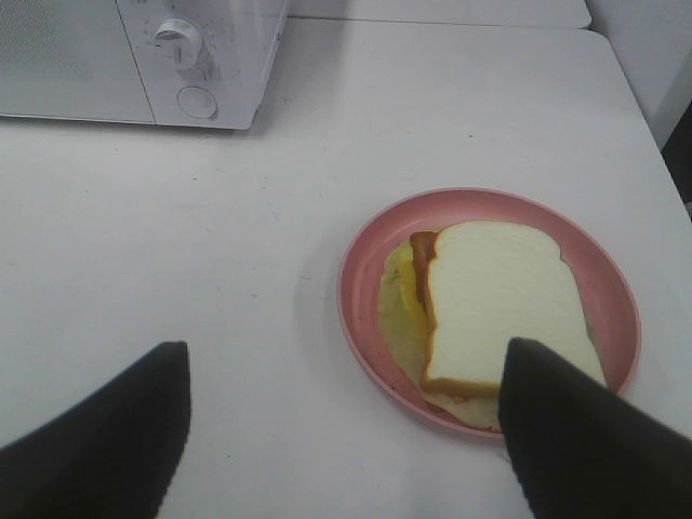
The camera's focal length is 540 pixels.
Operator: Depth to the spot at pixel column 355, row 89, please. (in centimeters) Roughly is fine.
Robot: The camera is 60 cm from the spot at pixel column 355, row 89.
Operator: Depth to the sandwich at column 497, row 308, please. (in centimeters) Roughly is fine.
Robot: The camera is 36 cm from the sandwich at column 497, row 308.
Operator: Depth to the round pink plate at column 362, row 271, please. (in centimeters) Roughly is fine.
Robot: The camera is 42 cm from the round pink plate at column 362, row 271.
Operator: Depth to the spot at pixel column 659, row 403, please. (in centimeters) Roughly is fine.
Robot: The camera is 37 cm from the spot at pixel column 659, row 403.
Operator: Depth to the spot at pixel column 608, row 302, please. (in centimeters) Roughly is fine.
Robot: The camera is 40 cm from the spot at pixel column 608, row 302.
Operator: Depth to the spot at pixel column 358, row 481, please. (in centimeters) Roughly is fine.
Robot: The camera is 33 cm from the spot at pixel column 358, row 481.
